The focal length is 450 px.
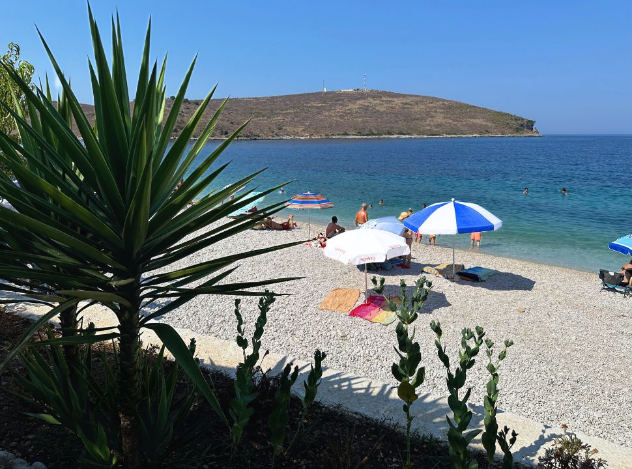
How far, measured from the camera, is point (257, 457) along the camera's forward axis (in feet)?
11.0

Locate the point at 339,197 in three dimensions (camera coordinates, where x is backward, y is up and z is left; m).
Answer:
(-34.94, 2.93, -1.81)

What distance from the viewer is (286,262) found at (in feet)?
43.6

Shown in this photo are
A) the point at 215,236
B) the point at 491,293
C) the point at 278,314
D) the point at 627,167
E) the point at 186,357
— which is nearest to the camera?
the point at 186,357

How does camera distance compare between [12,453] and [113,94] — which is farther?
[12,453]

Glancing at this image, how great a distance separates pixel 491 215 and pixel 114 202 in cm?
1061

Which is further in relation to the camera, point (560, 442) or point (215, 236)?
point (560, 442)

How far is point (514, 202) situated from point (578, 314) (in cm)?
2423

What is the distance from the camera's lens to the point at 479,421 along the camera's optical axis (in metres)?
4.66

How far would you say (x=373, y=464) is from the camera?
135 inches

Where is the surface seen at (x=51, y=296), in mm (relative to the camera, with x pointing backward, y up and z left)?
(-2297, -317, 1360)

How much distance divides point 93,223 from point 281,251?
41.1 feet

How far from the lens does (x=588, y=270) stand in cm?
1619

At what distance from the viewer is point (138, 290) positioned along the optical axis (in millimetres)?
2484

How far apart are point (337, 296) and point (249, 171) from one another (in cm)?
4666

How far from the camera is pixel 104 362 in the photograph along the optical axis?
3178 mm

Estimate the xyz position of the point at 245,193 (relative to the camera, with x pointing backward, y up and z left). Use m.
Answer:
(-2.76, 0.25, 0.44)

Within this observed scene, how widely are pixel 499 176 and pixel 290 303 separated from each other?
4678 centimetres

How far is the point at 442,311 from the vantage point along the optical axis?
987cm

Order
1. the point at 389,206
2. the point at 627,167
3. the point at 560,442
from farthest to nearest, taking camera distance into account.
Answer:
the point at 627,167
the point at 389,206
the point at 560,442

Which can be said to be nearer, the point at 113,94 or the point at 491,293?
the point at 113,94

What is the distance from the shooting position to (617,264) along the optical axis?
1692 cm

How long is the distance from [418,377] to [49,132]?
9.43 ft
